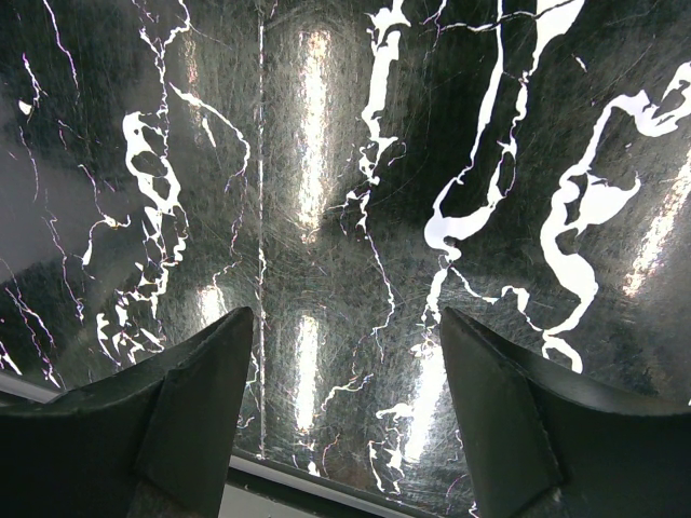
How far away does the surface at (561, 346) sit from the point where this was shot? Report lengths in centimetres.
About 16.6 cm

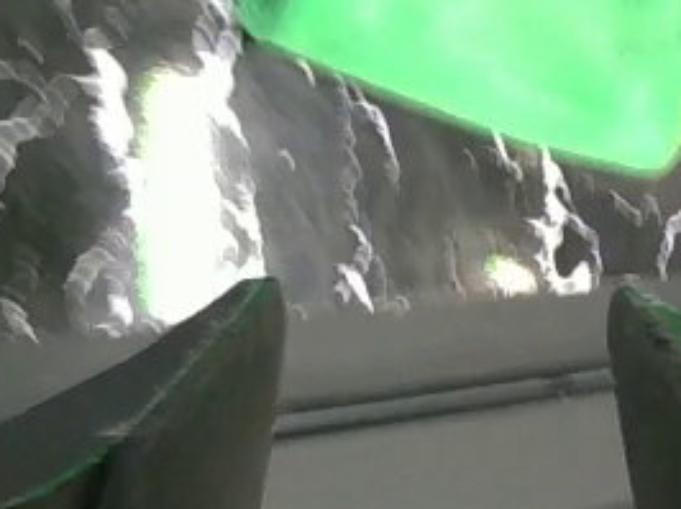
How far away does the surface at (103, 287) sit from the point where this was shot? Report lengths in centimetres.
About 31.9 cm

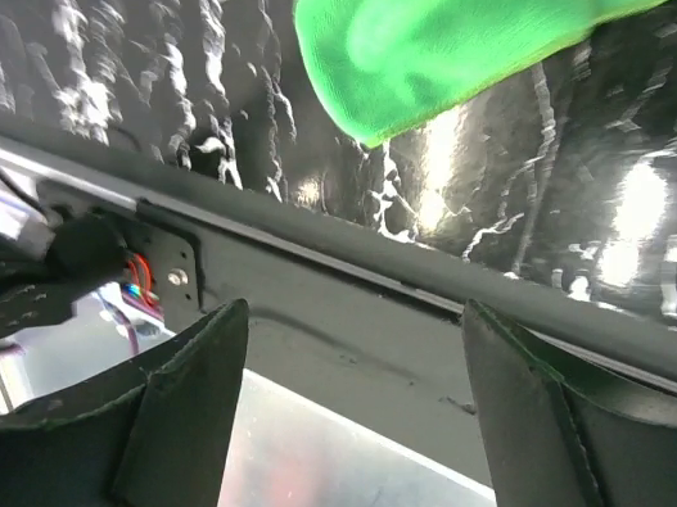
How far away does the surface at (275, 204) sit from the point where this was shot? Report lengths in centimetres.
About 34.6 cm

